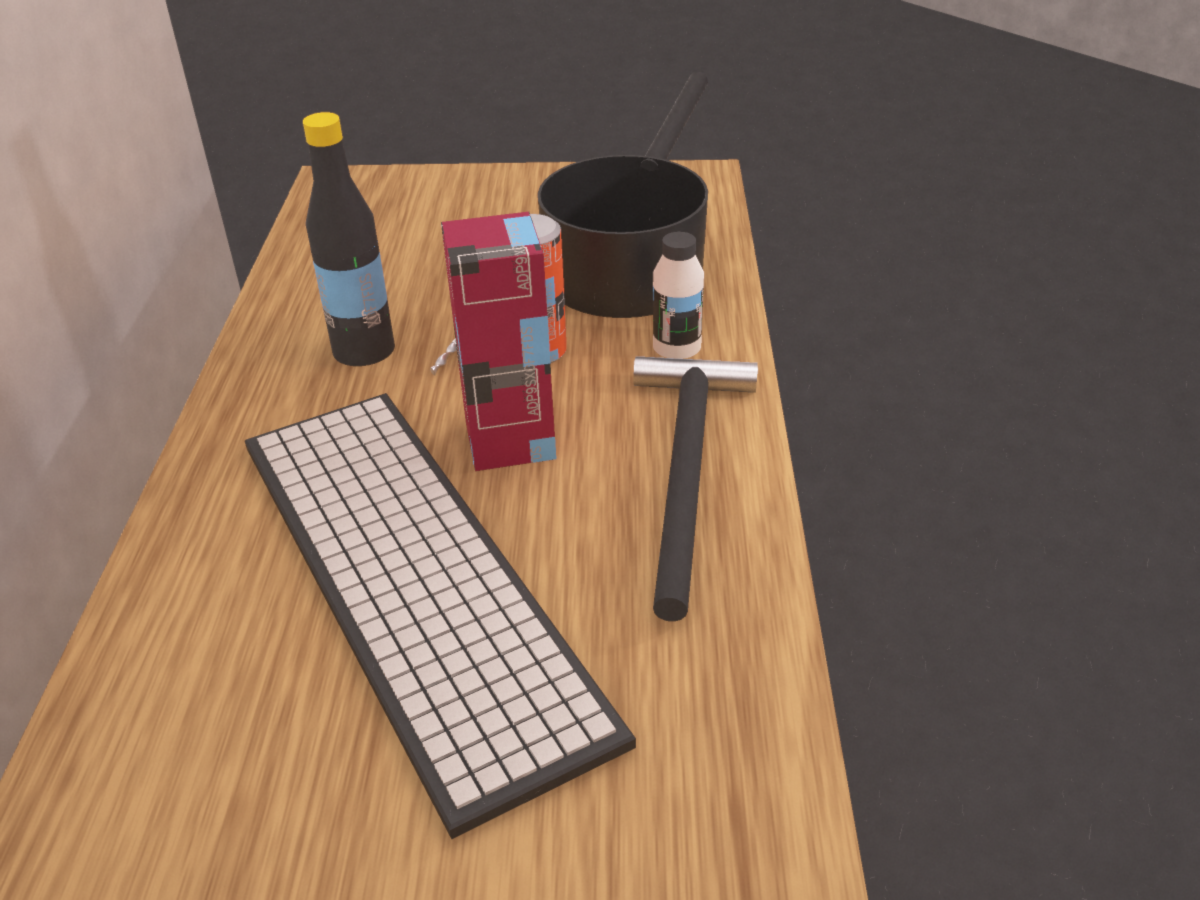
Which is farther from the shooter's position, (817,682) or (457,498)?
(457,498)

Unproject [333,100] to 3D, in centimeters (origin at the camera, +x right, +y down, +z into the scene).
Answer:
(-81.7, -107.2, 350.7)

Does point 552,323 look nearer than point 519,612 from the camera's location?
No

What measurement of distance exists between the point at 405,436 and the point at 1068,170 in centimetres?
259.4

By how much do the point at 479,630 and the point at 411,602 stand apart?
59 mm

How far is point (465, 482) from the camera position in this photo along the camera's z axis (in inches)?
37.30

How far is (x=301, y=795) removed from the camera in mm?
719

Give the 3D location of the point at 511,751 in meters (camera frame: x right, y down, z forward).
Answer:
(-0.056, 0.190, 0.720)

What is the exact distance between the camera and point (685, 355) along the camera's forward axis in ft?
3.530

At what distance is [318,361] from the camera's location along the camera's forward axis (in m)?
1.089

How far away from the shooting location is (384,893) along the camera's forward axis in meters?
0.666

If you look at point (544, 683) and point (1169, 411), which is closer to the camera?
point (544, 683)

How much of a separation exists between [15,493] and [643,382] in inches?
21.72

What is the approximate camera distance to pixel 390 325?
1085 millimetres

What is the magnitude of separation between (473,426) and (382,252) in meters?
0.399

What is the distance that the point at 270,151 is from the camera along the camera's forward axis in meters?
3.234

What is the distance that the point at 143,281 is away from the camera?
1.241m
